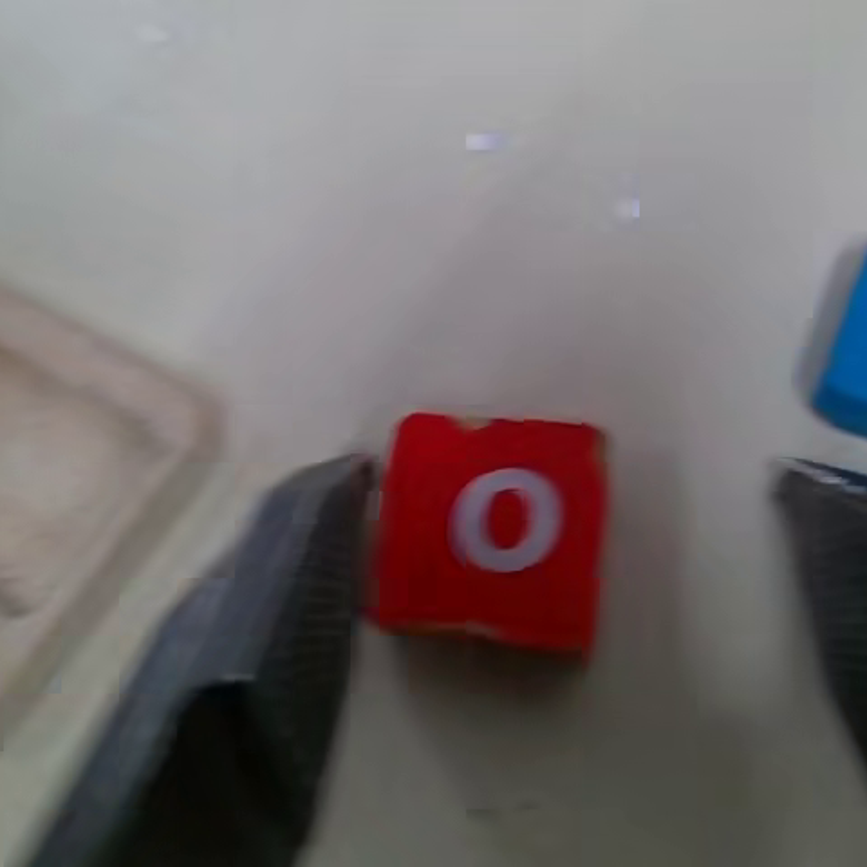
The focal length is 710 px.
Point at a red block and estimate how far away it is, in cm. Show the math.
Pixel: (492, 504)
Endpoints: (379, 520), (601, 540)
Size in pixels = √((601 − 379)² + (540 − 520)²) = 223 px
Real size ≈ 2.9 cm
Depth = focal length × real size ÷ size in pixels = 710 × 2.9 ÷ 223 = 9.2 cm
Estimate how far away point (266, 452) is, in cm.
11.1
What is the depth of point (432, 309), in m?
0.121
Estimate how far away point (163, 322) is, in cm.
12.4
